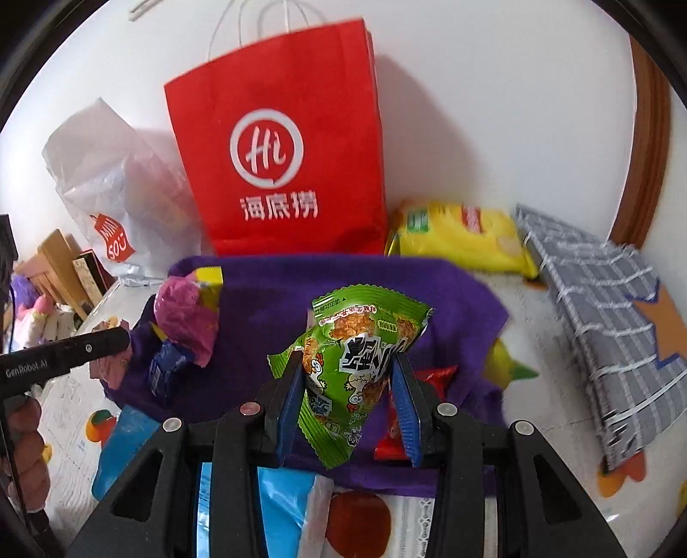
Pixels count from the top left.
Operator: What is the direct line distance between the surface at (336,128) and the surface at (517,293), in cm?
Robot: The distance from the surface at (336,128) to the surface at (517,293) is 25.2 centimeters.
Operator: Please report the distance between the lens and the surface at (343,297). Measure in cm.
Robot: From the lens, the surface at (343,297) is about 11.2 centimeters away.
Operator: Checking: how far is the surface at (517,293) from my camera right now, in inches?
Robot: The camera is separated from the surface at (517,293) by 9.9 inches.
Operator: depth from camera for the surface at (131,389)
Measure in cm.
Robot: Relative to the camera, the surface at (131,389) sits at a depth of 18.5 centimeters.
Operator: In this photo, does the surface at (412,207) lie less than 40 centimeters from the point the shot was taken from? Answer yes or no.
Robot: Yes
